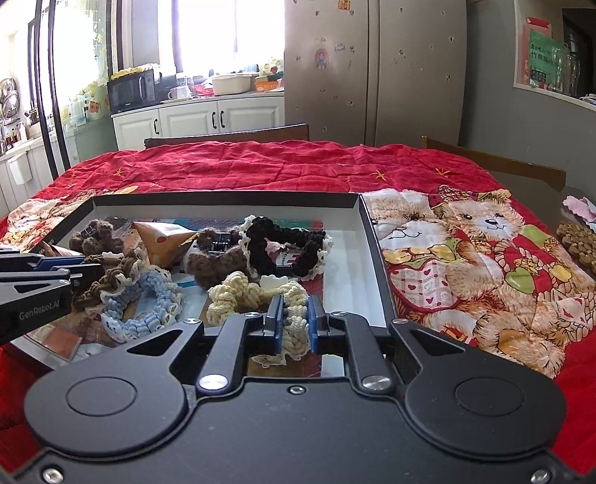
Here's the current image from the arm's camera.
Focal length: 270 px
The z-distance from the camera to the surface at (x=404, y=133) is 124.7 cm.
Compared with the surface at (x=229, y=343), the surface at (x=320, y=157) is farther from the lens by 39.1 cm.
Of the surface at (x=480, y=128) and the surface at (x=422, y=342), the one sitting further away is the surface at (x=480, y=128).
In this image, the surface at (x=472, y=44) is behind the surface at (x=238, y=368) by roughly 91.7 cm.
